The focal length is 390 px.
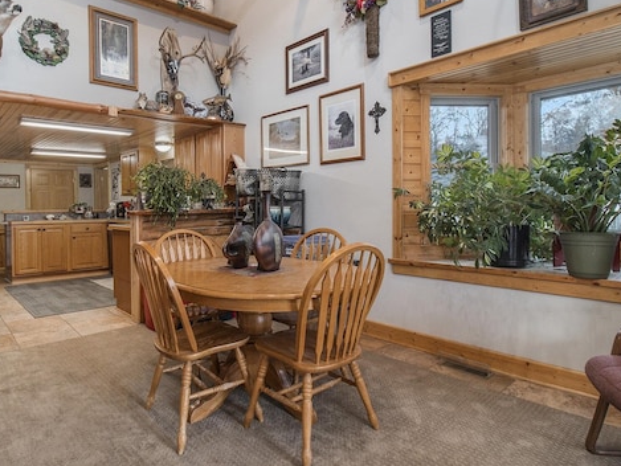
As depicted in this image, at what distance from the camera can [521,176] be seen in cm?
257

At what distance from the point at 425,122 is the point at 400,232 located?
910 millimetres

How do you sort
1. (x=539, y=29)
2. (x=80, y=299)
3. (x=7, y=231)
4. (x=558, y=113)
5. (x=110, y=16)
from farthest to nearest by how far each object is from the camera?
(x=7, y=231)
(x=80, y=299)
(x=110, y=16)
(x=558, y=113)
(x=539, y=29)

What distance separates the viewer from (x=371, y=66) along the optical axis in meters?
3.28

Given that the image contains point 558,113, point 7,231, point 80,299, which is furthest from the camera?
point 7,231

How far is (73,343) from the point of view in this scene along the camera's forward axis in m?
3.04

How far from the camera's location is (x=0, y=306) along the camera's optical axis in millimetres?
4165

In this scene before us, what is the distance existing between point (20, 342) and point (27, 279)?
3151mm

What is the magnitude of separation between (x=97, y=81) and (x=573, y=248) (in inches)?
164

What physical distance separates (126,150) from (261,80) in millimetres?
3015

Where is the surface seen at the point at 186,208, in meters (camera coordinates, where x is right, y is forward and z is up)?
(-1.18, 3.55, 0.23)

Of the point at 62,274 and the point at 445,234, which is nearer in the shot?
the point at 445,234

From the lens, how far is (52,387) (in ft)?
7.45

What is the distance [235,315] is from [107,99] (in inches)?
99.4

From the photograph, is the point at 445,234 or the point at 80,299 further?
the point at 80,299

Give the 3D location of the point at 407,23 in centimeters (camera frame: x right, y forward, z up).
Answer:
(74, 304, 163)

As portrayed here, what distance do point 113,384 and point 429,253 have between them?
8.14ft

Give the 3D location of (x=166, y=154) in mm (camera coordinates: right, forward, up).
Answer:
(-2195, 5644, 1192)

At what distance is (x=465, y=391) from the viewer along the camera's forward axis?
7.76 ft

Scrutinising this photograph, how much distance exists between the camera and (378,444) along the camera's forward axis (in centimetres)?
179

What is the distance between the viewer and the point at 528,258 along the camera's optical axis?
281 cm

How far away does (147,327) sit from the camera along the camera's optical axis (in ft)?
11.3
